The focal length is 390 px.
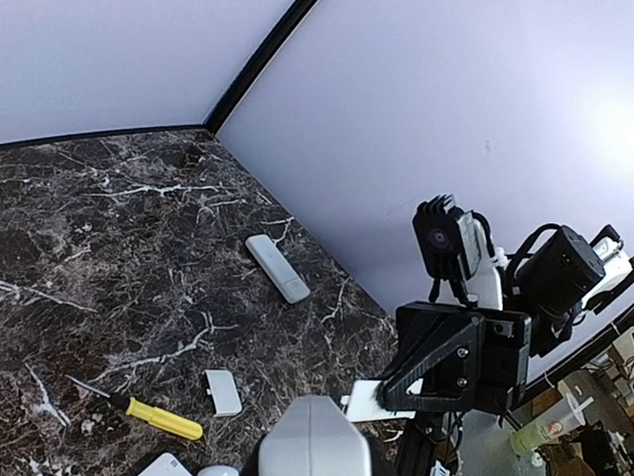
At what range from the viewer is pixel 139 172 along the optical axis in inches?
22.92

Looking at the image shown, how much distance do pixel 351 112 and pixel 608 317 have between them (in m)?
0.746

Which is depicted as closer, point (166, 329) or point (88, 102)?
point (166, 329)

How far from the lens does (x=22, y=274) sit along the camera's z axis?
33.0cm

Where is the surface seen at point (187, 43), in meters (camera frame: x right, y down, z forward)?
(-0.232, -0.352, 0.617)

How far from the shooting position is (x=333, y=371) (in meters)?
0.571

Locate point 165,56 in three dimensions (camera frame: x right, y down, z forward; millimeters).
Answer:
(-264, -320, 598)

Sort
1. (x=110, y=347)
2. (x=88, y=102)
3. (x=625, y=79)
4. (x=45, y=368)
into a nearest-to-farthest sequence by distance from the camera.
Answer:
(x=45, y=368) < (x=110, y=347) < (x=88, y=102) < (x=625, y=79)

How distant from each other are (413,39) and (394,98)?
0.442 ft

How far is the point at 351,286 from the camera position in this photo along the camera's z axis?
79.5 cm

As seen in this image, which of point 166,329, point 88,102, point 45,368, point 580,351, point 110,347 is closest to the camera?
point 45,368

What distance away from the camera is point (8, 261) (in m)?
0.326

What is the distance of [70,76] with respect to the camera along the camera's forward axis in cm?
45.5

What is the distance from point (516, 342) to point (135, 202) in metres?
0.519

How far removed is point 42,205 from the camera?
0.403 meters

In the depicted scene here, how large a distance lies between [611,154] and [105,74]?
0.943 meters

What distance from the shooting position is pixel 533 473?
73.9 cm

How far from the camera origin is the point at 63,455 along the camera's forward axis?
248mm

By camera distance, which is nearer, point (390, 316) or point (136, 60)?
point (136, 60)

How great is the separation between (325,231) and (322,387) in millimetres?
434

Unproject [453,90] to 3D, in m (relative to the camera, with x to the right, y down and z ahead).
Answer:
(0.277, -0.299, 0.717)

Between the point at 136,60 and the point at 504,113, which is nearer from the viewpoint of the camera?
the point at 136,60

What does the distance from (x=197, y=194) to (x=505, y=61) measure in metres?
0.648
